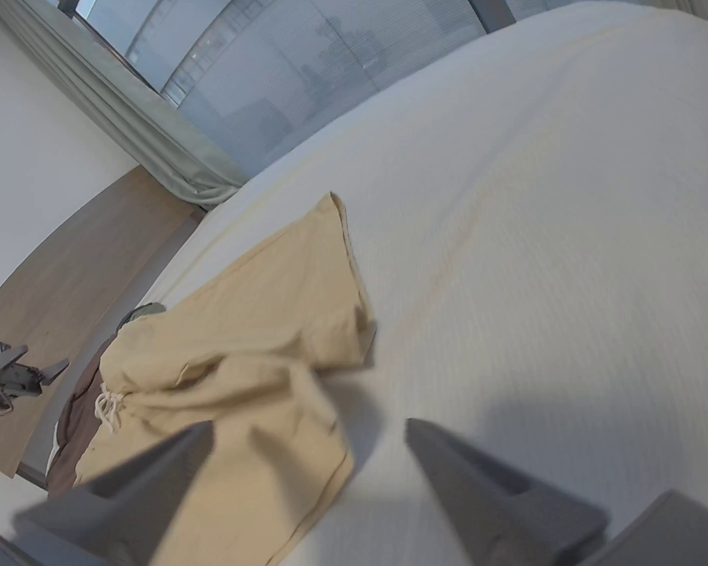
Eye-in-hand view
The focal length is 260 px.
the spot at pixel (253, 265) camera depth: 29.2 centimeters
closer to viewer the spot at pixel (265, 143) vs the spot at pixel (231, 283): the spot at pixel (231, 283)
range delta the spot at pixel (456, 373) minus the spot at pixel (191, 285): -34.2 centimeters
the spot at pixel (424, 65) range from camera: 86.1 centimeters
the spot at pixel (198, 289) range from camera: 36.3 centimeters
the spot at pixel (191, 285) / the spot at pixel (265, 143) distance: 96.7 centimeters
